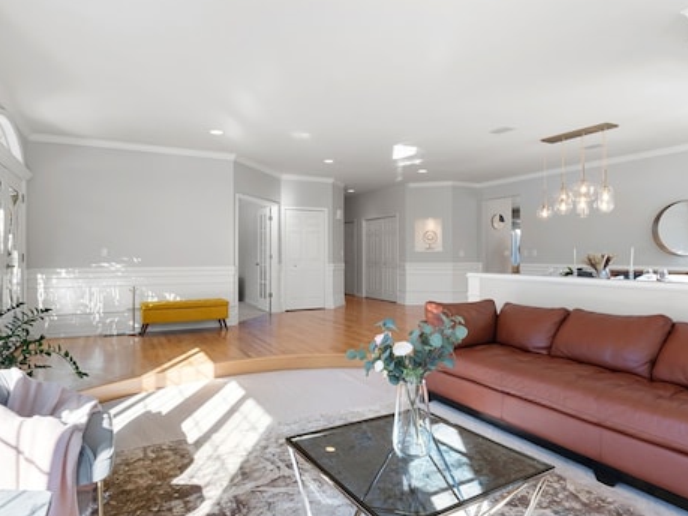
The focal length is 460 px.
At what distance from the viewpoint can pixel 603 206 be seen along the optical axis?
5064mm

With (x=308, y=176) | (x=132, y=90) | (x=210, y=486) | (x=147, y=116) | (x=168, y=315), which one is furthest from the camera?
(x=308, y=176)

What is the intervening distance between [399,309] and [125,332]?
15.5ft

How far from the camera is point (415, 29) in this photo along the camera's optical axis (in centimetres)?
311

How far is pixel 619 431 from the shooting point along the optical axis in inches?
95.8

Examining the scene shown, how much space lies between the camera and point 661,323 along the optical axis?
2953mm

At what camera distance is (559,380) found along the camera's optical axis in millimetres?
2794

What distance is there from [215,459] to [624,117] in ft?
17.4

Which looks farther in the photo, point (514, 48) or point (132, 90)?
point (132, 90)

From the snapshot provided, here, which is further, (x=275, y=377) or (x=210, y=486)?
(x=275, y=377)

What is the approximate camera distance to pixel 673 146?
6.43m

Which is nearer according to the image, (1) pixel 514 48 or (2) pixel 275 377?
(1) pixel 514 48

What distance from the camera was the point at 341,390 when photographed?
161 inches

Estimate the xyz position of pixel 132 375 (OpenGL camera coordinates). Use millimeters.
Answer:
(-1888, -1048, -4059)

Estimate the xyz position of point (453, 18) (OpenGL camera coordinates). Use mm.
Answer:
(711, 1561, -2981)

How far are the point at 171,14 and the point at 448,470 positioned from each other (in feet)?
9.85

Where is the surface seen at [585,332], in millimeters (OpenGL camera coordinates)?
(1681, -516, -3253)

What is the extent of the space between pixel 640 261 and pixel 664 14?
4.79m

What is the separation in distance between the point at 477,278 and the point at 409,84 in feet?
6.67

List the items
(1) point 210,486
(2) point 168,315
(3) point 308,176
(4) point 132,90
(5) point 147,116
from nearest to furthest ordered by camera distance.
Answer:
(1) point 210,486
(4) point 132,90
(5) point 147,116
(2) point 168,315
(3) point 308,176

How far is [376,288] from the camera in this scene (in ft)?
34.1

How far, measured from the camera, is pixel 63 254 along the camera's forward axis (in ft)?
19.2

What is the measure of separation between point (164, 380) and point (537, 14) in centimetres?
412
